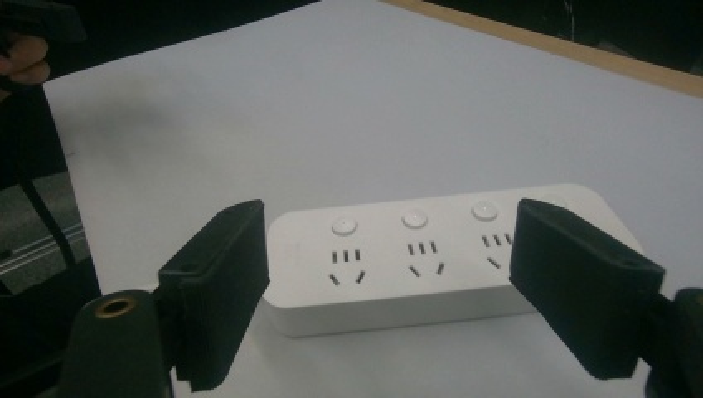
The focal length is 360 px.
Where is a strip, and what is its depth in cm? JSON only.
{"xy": [415, 256], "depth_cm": 19.7}
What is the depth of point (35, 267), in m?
1.21
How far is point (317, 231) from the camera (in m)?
0.21
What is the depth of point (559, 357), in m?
0.18
